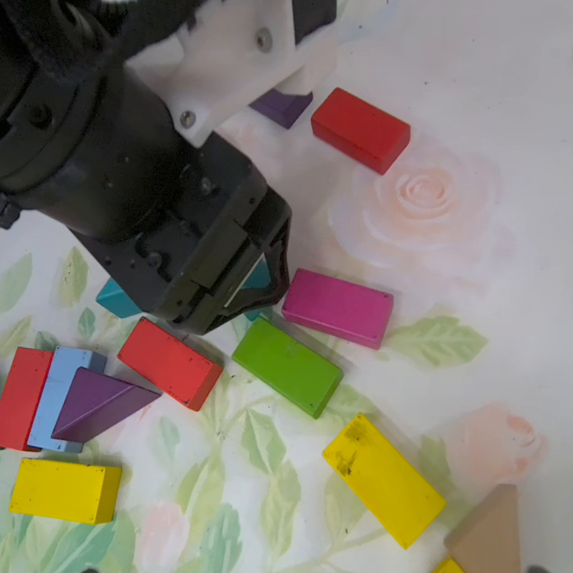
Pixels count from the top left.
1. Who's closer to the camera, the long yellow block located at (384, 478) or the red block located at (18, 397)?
the long yellow block
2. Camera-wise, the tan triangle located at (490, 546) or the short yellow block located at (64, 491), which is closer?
the tan triangle
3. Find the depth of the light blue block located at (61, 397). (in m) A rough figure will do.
0.26 m
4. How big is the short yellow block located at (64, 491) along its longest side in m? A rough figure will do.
0.06 m
